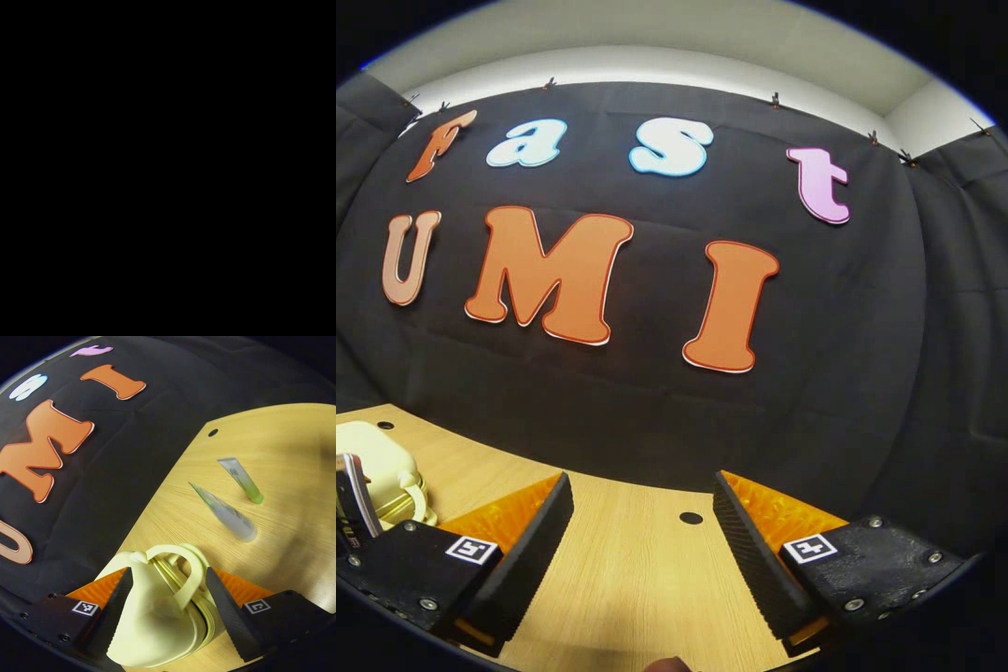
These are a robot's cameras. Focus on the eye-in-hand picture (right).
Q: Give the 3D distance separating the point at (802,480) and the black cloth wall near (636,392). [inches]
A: ~21.4 in
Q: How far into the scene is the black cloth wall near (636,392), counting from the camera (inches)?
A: ~25.6 in
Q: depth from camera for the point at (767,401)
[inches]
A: ~26.2 in
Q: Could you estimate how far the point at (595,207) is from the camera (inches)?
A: ~24.2 in
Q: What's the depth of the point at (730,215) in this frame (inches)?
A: ~24.8 in
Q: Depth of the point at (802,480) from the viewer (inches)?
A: ~27.1 in
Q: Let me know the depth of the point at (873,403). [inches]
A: ~26.6 in
